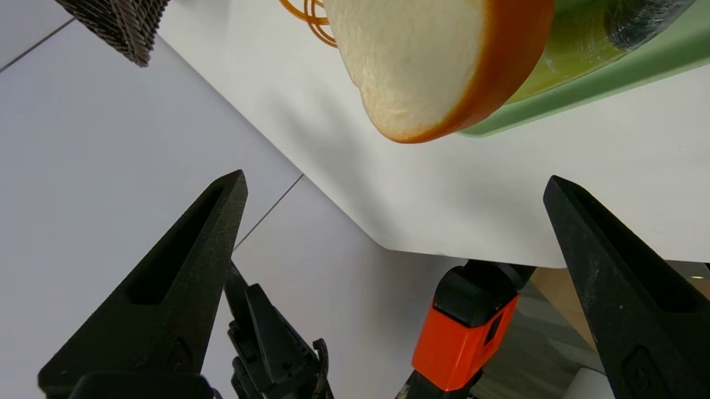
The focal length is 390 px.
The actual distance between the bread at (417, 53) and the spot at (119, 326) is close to 0.110 m.
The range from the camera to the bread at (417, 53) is 0.126 m.
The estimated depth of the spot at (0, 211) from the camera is 0.527 m.
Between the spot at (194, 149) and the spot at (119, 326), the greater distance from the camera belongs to the spot at (194, 149).
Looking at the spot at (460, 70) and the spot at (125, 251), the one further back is the spot at (125, 251).
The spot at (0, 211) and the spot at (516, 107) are 0.649 m apart.
